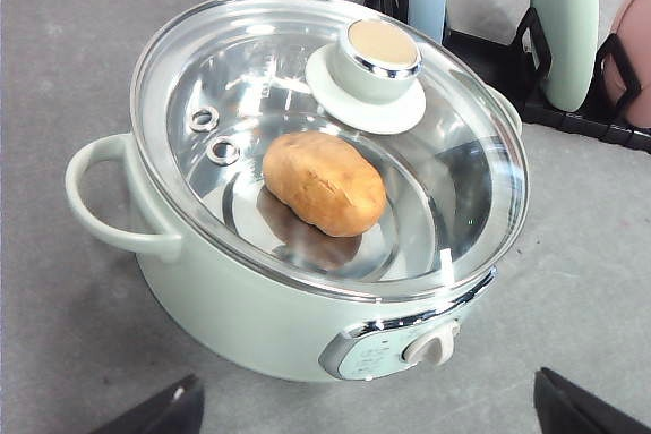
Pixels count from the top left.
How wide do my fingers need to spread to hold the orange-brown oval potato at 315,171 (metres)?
0.061 m
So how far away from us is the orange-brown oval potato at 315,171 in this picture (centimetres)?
34.2 cm
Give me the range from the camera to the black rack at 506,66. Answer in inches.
25.9 in
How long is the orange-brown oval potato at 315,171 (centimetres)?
9.0 cm
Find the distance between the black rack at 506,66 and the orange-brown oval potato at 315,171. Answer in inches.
16.6 in
